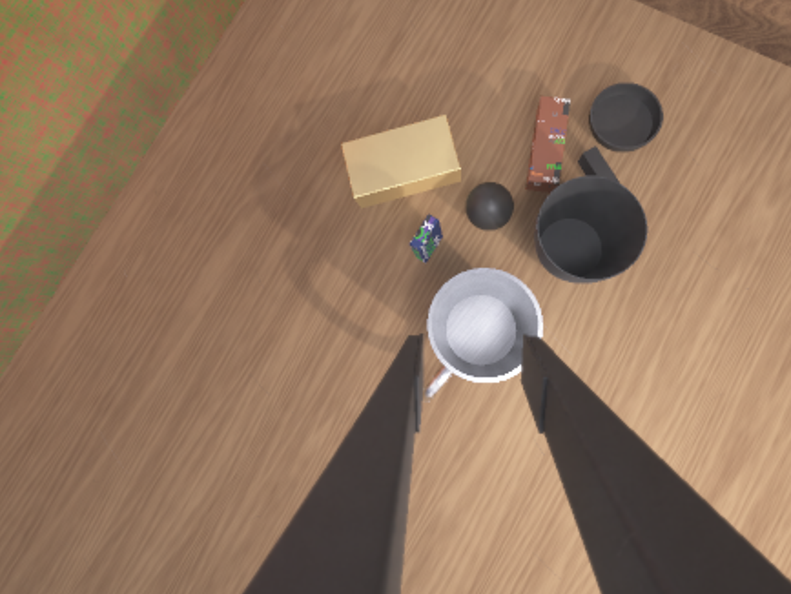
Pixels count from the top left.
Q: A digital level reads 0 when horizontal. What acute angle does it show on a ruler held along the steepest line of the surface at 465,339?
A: About 0°
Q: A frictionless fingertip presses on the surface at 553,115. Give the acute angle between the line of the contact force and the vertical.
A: About 0°
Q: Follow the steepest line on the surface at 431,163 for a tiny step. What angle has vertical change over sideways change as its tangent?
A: About 0°
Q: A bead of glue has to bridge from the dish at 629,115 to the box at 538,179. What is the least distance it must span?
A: About 2 centimeters
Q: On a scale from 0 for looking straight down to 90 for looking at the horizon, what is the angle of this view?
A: About 11°
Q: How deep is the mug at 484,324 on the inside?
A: About 9 centimeters
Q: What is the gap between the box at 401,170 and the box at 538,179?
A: About 6 centimeters
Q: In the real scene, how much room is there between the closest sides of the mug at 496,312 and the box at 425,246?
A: About 4 centimeters
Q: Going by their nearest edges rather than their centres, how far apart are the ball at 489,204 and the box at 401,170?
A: About 2 centimeters
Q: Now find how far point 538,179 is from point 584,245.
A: About 7 centimeters
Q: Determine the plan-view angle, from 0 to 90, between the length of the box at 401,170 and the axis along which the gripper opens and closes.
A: About 14°
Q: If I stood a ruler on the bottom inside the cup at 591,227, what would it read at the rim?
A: About 7 centimeters
